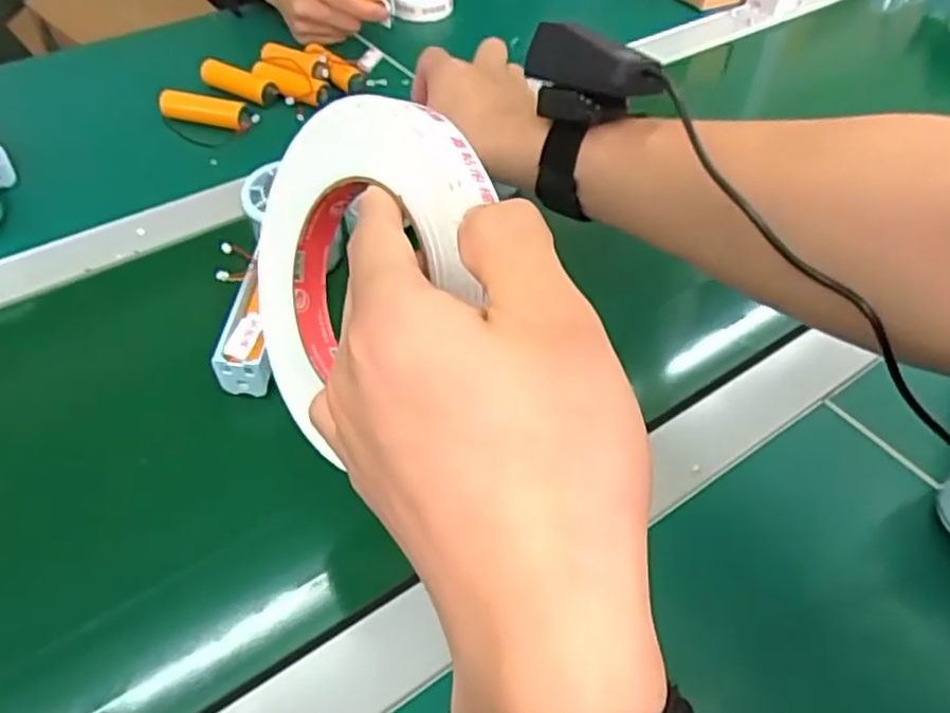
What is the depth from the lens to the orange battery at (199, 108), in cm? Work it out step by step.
Edges: (158, 101), (250, 119)
Physical size across the line of sight: about 7.7 cm
Apparent size = sqrt((250 - 158)^2 + (119 - 101)^2) = 94 px
Focal length: about 740 px
Depth = focal length * physical size / apparent size = 740 * 7.7 / 94 = 60.6 cm
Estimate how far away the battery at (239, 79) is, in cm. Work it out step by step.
Edges: (199, 67), (278, 97)
Physical size across the line of sight: about 7.2 cm
Apparent size = sqrt((278 - 199)^2 + (97 - 67)^2) = 85 px
Depth = focal length * physical size / apparent size = 740 * 7.2 / 85 = 62.7 cm
